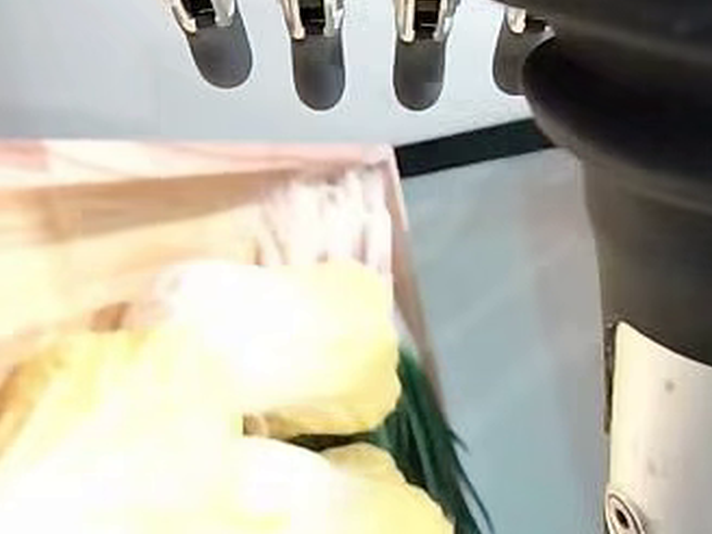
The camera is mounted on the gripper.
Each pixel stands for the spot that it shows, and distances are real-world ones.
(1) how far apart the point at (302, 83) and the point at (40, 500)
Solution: 12.4 centimeters
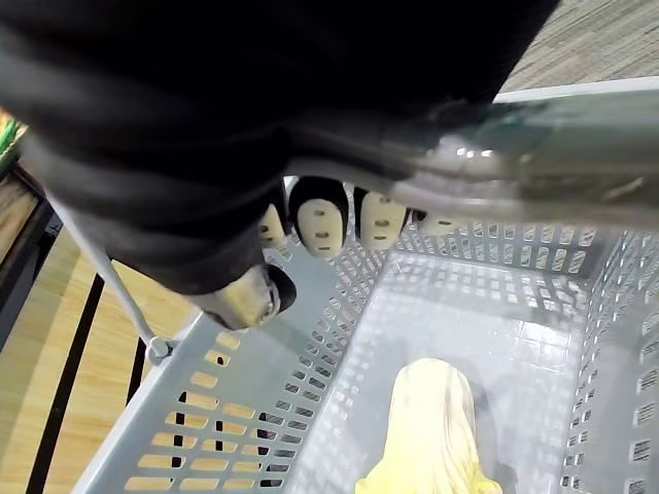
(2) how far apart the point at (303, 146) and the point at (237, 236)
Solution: 2.5 centimeters
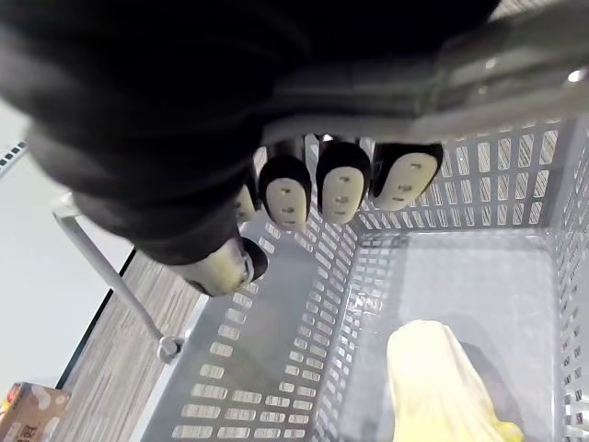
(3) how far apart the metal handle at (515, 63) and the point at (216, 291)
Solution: 9.3 centimeters
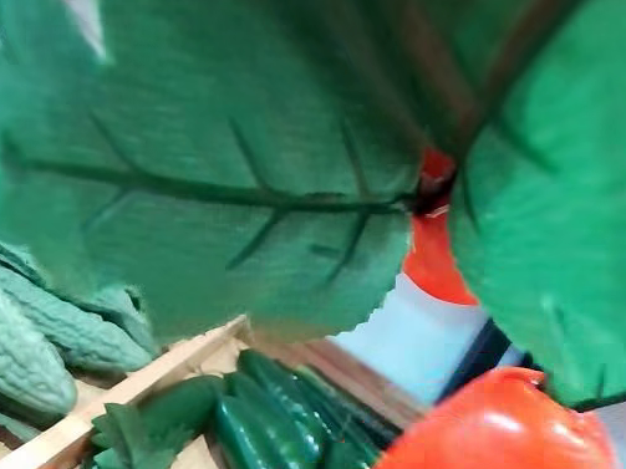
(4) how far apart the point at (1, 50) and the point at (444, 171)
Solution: 6.5 centimeters
